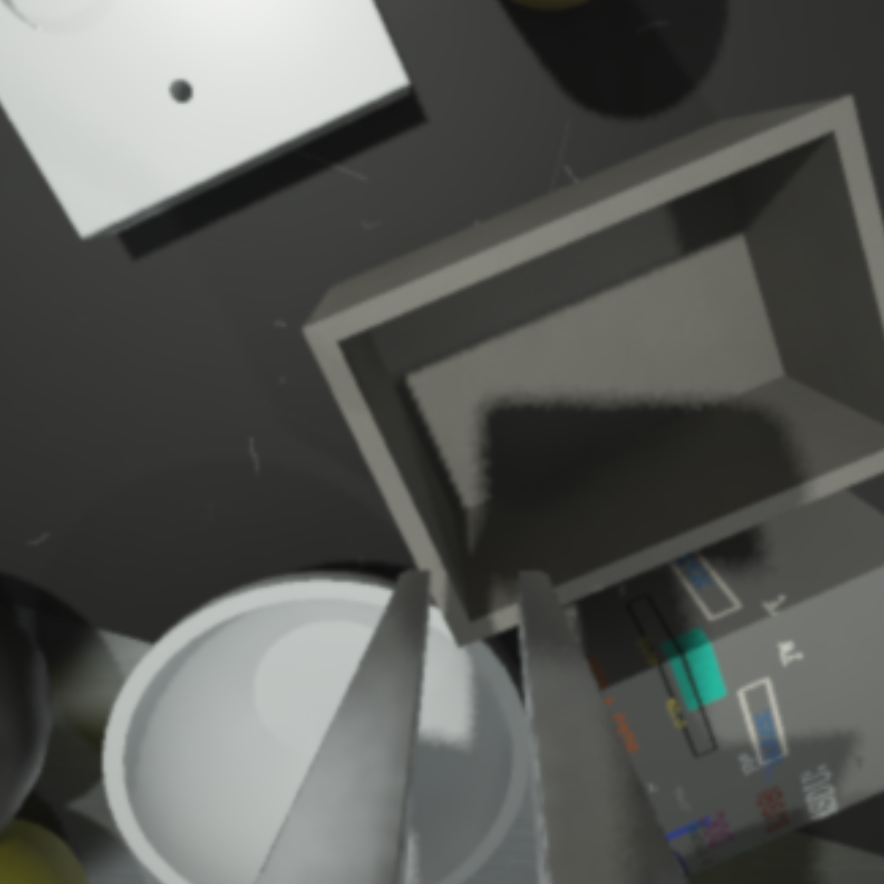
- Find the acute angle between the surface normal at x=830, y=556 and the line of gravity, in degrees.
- 90 deg
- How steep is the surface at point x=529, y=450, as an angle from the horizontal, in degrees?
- 0 deg
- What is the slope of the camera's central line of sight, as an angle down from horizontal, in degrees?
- 71 deg
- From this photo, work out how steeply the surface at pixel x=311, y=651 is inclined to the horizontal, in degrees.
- 0 deg
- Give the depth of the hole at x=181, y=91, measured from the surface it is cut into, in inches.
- 0.3 in
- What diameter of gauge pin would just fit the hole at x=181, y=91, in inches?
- 0.2 in
